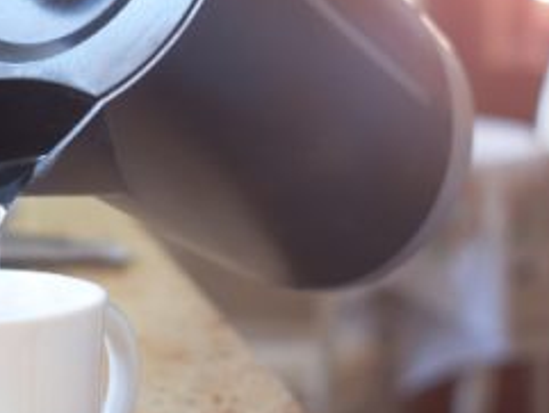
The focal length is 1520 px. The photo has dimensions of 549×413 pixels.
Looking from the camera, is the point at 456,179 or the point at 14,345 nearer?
the point at 14,345

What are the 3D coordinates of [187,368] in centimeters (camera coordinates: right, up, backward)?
(-6, -10, -98)

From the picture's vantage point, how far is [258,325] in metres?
2.74

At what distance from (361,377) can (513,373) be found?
71.5 inches

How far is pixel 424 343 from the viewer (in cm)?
300

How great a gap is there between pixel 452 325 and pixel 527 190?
1.12 ft

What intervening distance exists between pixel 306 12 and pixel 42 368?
0.57 feet

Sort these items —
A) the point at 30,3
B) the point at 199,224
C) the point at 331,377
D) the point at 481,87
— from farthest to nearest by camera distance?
the point at 481,87
the point at 331,377
the point at 199,224
the point at 30,3

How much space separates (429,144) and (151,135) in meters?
0.19

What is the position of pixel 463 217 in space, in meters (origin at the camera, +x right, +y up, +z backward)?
(0.36, -0.02, -2.88)

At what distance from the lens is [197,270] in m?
2.89

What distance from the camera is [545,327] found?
3133 millimetres

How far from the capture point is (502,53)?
17.4 ft

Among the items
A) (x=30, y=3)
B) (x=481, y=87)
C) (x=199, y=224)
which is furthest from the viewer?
(x=481, y=87)

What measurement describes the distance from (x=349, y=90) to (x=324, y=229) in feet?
0.24

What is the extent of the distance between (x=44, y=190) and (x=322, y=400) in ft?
6.92

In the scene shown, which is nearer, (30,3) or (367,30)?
(30,3)

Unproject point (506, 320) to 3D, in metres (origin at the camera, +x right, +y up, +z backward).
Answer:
(0.44, -0.22, -2.90)

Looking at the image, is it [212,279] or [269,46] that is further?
[212,279]

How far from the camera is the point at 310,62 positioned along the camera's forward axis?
615 millimetres

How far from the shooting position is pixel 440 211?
29.0 inches

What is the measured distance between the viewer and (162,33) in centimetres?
53

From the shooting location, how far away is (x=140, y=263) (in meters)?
1.36
